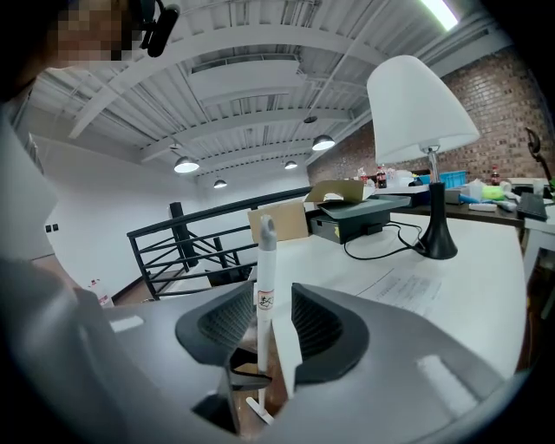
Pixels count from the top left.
- Tell me which of the surface at (263, 130) and the surface at (289, 120) sits nearer to the lens.
(A) the surface at (289, 120) (B) the surface at (263, 130)
- (A) the surface at (289, 120)
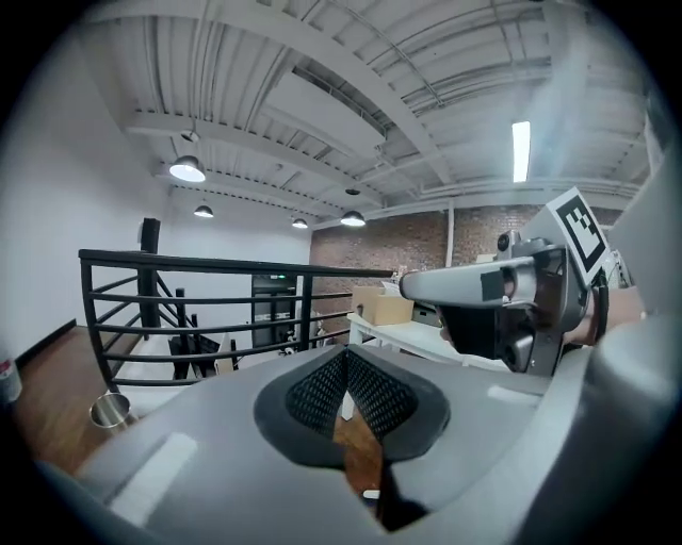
- Tell me which of the surface at (398, 151) and the surface at (350, 226) sits nearer to the lens.
(A) the surface at (398, 151) (B) the surface at (350, 226)
- (A) the surface at (398, 151)
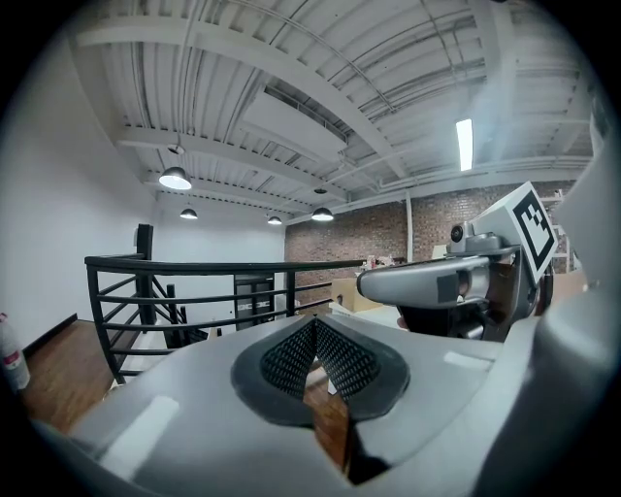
- Tell me which of the surface at (380, 166) and the surface at (237, 212) sits nearer to the lens.
(A) the surface at (380, 166) (B) the surface at (237, 212)
- (A) the surface at (380, 166)
